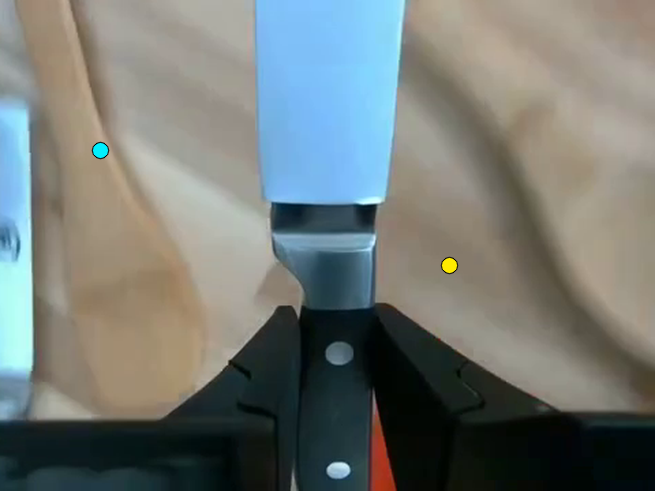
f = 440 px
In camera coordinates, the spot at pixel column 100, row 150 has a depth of 186 millimeters.
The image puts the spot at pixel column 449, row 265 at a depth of 189 millimeters.
